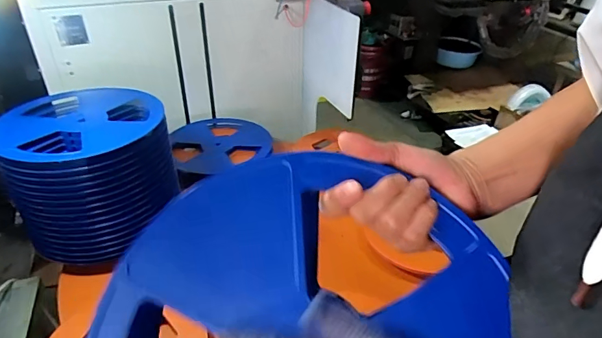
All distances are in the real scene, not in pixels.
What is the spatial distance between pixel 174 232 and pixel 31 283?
2.771ft

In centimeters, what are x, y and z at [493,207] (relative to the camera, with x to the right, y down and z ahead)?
(16.2, 3.2, 34.4)

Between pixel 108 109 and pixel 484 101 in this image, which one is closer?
pixel 108 109

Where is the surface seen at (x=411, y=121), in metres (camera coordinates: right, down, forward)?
(0.709, -0.305, 2.626)

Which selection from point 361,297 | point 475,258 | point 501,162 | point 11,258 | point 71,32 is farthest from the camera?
point 11,258

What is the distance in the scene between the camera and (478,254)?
0.301 m

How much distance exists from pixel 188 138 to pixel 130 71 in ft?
0.885

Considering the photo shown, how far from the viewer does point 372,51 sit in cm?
273.5

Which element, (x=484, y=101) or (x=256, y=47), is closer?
(x=256, y=47)

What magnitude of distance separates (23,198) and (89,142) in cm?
16.1

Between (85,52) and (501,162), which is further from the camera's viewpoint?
(85,52)

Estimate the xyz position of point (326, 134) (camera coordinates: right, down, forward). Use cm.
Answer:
(8.5, -11.4, 135.4)

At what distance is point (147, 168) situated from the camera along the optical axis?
0.889 m

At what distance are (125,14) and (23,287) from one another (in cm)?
75.5

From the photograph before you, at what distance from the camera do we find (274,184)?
1.120 ft

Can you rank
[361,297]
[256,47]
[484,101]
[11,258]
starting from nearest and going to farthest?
1. [361,297]
2. [256,47]
3. [11,258]
4. [484,101]

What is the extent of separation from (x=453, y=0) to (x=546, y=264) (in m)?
2.575

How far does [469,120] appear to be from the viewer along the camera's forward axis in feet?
7.730

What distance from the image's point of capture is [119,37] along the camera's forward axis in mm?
1224

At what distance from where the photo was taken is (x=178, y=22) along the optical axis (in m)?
1.279

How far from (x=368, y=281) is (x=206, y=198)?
59.8 centimetres

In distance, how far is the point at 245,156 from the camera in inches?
48.78

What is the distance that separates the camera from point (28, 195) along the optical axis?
32.20 inches
